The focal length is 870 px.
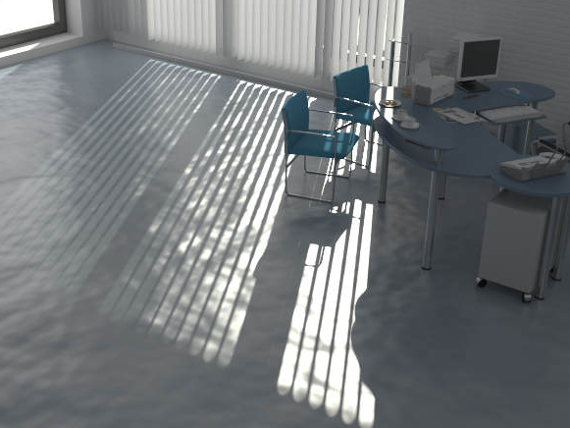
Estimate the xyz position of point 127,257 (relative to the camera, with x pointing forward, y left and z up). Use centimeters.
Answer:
(586, 105, -29)

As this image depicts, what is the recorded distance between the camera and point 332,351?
492 centimetres

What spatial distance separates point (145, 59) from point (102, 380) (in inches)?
239

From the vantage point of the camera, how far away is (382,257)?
5932 millimetres

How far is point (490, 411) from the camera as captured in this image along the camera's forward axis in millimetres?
4471

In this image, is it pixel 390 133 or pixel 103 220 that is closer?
pixel 390 133

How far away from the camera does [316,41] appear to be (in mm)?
8914

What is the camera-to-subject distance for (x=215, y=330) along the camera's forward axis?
16.7 feet

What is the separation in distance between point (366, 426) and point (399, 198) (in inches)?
109

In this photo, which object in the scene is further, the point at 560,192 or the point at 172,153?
the point at 172,153

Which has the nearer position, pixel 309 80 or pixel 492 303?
pixel 492 303

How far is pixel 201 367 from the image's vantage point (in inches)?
188

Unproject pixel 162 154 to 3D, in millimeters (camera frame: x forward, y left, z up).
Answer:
(7496, 1049, 510)

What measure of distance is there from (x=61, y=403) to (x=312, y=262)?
2.01 meters

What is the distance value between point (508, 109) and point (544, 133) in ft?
1.86

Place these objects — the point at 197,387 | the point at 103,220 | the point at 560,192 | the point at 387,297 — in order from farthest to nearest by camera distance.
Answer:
1. the point at 103,220
2. the point at 387,297
3. the point at 560,192
4. the point at 197,387

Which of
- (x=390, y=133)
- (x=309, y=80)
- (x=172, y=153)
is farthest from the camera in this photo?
(x=309, y=80)

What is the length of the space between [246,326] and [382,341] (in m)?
0.80

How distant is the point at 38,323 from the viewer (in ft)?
16.8

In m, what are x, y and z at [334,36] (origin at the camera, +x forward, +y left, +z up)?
(8.79, -0.50, 1.80)

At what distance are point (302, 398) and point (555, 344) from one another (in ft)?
5.18

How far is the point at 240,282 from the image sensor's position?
18.4 ft

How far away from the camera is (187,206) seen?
6584mm
